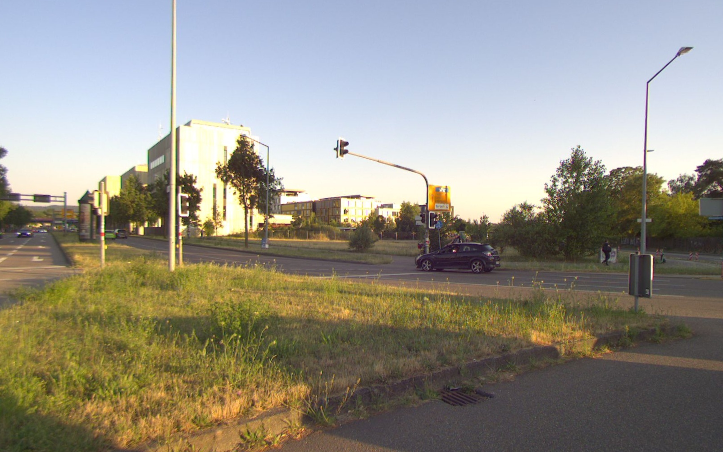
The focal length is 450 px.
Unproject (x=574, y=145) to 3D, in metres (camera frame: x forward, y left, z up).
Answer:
(30.80, -14.77, 5.34)

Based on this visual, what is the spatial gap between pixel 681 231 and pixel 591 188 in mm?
45675

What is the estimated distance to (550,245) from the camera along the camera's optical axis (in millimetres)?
31594

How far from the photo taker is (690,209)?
65146 millimetres

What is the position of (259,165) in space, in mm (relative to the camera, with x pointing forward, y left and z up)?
(43838, 9886, 5677)

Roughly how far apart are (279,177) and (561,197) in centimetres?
2623

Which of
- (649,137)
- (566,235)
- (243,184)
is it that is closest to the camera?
(649,137)

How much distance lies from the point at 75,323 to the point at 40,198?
271 feet

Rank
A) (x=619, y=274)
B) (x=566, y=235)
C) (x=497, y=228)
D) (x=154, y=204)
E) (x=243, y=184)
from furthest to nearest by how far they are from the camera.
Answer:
(x=154, y=204)
(x=243, y=184)
(x=497, y=228)
(x=566, y=235)
(x=619, y=274)

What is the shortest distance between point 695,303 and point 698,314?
191 centimetres

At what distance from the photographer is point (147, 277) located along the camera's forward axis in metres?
12.6

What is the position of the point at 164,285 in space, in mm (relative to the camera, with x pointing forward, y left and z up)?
(10728, 4679, -1374)

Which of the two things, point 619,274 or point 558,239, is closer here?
point 619,274

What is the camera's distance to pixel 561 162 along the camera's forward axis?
31772mm

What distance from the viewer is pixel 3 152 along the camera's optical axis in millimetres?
49940

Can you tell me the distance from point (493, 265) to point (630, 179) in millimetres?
67997

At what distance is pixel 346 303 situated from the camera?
850 cm

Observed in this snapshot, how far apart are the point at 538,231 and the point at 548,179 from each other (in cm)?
372

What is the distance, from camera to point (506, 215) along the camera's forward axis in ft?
104

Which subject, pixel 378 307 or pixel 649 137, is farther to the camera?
pixel 649 137

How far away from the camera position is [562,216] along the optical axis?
102ft

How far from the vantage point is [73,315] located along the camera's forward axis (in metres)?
6.85
